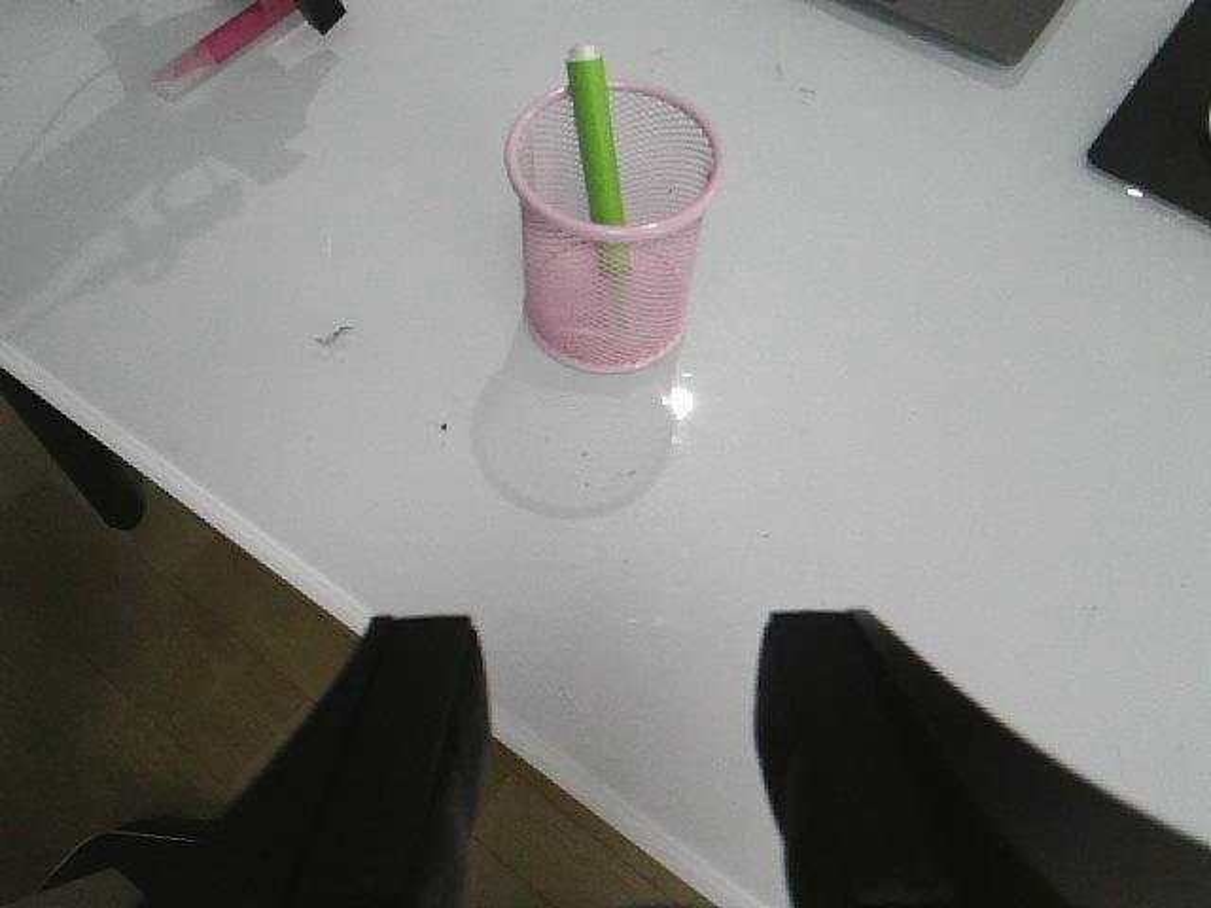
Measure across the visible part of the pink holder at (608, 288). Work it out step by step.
Physical size ≈ 7.5 cm
Opposite edges: (522, 237), (702, 216)
Size in the image = √((702 - 522)² + (237 - 216)²) = 181 px
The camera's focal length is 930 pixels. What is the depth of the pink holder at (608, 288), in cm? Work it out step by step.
Distance from the camera = focal length · physical size / size in the image = 930 · 7.5 / 181 = 38.5 cm
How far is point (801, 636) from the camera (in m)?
0.106
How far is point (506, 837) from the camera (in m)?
1.022
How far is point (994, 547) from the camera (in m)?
0.405
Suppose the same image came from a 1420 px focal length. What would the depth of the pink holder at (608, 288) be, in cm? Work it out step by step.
Distance from the camera = focal length · physical size / size in the image = 1420 · 7.5 / 181 = 58.8 cm
